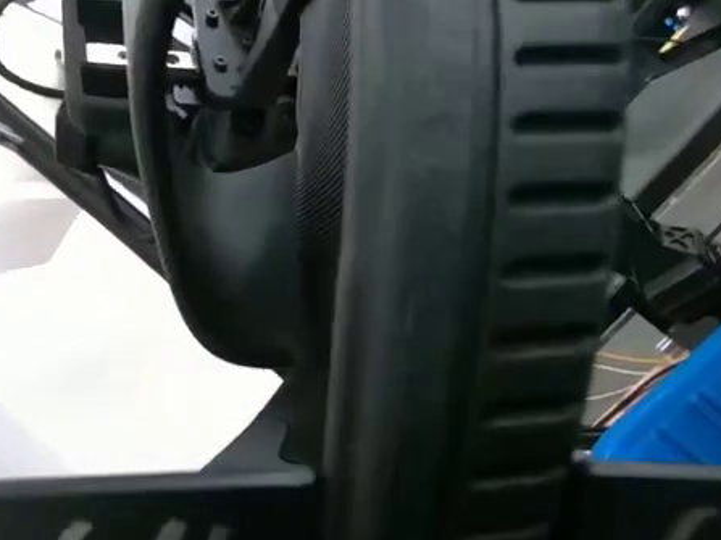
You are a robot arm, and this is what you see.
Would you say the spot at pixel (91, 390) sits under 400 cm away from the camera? yes
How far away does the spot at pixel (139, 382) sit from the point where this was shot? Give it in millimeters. 3030 mm.
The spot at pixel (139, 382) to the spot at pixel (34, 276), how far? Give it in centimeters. About 95.1 cm apart.
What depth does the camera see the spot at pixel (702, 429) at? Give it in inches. Maybe 12.9 in.
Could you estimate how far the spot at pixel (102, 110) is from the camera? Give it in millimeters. The camera is 278 mm from the spot at pixel (102, 110).
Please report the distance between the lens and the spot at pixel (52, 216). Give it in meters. About 3.279 m.
